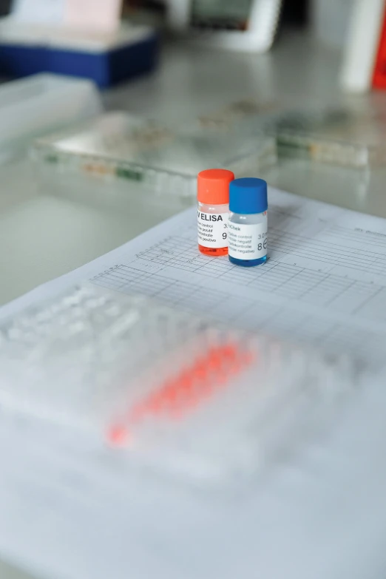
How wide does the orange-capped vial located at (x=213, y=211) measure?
14 mm.
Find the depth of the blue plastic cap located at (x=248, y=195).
492 mm.
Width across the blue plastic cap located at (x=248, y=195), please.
16 mm.
